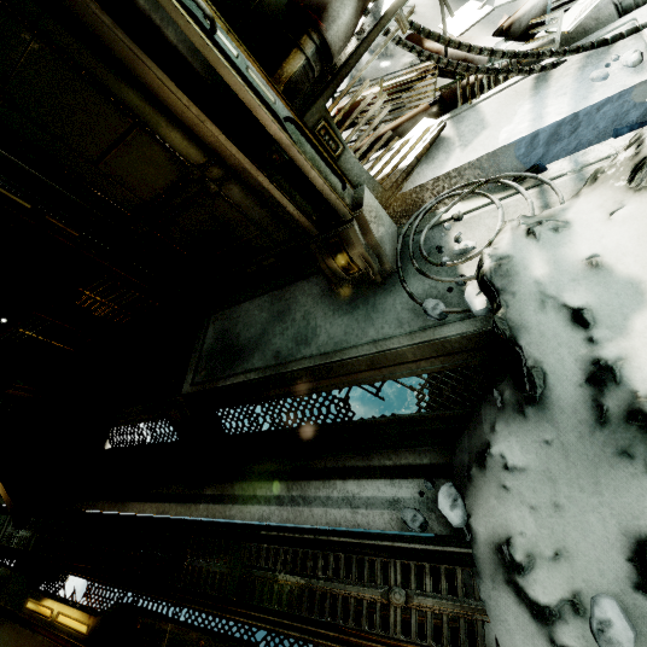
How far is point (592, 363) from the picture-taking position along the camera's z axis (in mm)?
1516

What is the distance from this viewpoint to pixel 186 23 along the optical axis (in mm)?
1520

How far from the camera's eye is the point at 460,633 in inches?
68.1

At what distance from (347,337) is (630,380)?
141 cm

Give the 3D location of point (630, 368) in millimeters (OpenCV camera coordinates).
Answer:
(1154, 173, 1435)

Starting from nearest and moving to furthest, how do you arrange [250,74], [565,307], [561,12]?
[565,307], [250,74], [561,12]

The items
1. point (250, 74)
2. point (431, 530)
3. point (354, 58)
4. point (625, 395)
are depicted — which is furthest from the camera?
point (354, 58)

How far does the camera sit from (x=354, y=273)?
244 cm

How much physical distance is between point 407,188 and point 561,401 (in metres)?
1.73

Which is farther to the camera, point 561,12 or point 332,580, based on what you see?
point 561,12

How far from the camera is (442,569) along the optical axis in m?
1.89

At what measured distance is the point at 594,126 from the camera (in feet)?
6.66

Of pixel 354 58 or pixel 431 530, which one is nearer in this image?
pixel 431 530

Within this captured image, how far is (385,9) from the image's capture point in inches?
82.9

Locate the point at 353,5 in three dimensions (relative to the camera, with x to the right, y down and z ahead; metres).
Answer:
(0.15, -1.64, 2.04)

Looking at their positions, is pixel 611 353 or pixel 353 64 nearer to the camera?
pixel 611 353

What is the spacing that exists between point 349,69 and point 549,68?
1.27 m

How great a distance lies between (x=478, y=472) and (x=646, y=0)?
2.86 m

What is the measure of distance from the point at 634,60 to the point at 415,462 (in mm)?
2429

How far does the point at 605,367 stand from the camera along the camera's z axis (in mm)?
1475

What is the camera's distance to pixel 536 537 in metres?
1.59

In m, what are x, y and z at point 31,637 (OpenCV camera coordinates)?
(-2.88, 3.11, 3.76)

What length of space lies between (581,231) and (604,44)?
4.50ft
